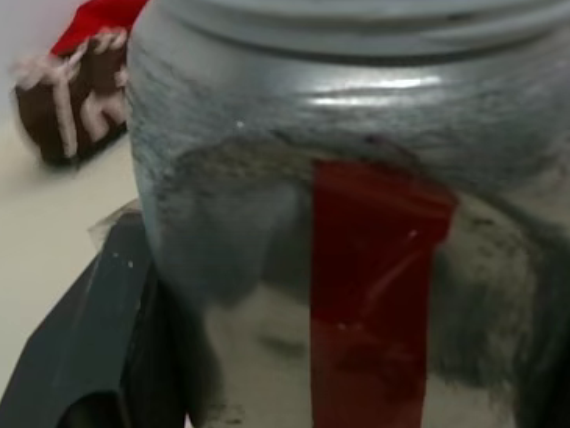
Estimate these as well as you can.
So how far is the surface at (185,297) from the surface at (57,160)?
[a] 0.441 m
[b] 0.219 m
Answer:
a
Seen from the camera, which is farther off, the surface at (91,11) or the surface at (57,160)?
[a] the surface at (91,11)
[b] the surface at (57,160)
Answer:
a
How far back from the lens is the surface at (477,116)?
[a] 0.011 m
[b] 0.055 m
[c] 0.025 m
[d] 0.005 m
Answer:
b
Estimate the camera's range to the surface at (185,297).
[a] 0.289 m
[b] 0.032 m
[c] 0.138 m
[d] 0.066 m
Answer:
d
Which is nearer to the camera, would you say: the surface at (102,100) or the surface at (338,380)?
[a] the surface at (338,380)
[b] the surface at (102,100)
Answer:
a
